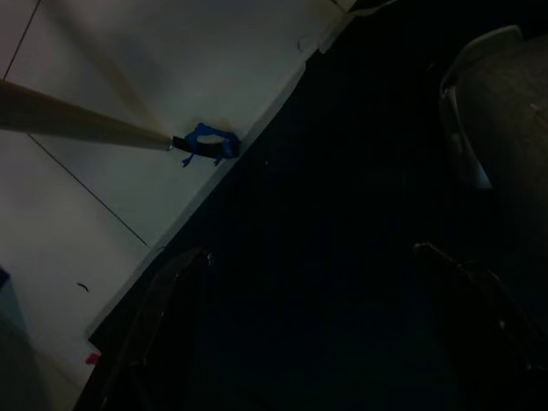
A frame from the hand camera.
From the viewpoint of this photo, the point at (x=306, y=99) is 430 mm away.
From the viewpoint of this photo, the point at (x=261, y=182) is 470 mm away.
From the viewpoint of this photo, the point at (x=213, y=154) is 477 mm away.
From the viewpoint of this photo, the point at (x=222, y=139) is 468 mm away.
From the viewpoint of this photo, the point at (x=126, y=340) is 71 mm away.
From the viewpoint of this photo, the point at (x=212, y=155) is 478 mm away.
